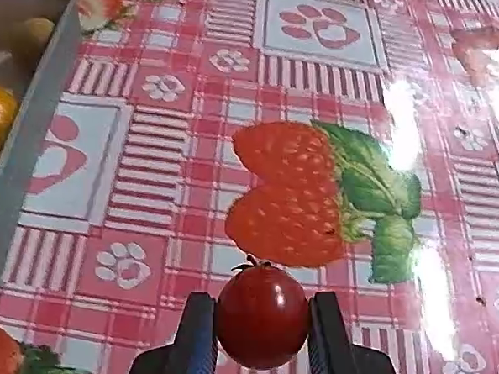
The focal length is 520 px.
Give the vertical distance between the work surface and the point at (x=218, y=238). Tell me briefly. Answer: It's 0.0 cm up.
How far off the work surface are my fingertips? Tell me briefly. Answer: The tips are 4.5 cm up.
